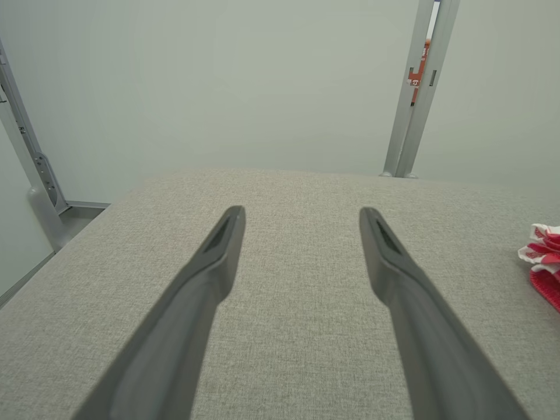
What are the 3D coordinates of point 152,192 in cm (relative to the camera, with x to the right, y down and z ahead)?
(-18.3, -2.5, 41.5)

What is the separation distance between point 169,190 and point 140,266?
15.8cm

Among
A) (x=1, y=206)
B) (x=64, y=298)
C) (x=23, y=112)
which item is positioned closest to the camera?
(x=64, y=298)

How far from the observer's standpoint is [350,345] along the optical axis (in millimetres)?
211

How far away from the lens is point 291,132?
72.4 cm

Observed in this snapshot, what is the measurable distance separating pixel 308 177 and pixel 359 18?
396mm

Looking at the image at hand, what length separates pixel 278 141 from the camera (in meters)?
0.740

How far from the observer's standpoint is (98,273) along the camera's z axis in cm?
27.9

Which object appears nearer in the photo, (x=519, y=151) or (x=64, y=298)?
(x=64, y=298)

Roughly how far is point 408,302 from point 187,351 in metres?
0.053

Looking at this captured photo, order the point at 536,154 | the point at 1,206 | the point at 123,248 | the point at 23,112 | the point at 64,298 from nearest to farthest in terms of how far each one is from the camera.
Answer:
the point at 64,298, the point at 123,248, the point at 1,206, the point at 536,154, the point at 23,112

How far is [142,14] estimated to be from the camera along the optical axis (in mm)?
613

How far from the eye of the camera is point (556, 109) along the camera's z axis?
61.7cm

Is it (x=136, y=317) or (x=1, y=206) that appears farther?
(x=1, y=206)

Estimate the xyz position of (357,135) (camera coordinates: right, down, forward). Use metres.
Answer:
(0.199, -0.190, 0.709)

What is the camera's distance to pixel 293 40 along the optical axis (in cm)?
61.0

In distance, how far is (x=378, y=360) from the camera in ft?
0.661

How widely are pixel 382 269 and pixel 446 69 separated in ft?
2.341

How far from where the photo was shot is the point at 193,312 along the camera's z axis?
0.069m

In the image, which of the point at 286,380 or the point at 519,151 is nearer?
the point at 286,380

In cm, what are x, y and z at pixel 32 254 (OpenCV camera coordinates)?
(-56.6, 10.2, 65.9)

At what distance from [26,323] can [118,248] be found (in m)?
0.097

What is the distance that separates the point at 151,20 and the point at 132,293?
2.071 ft
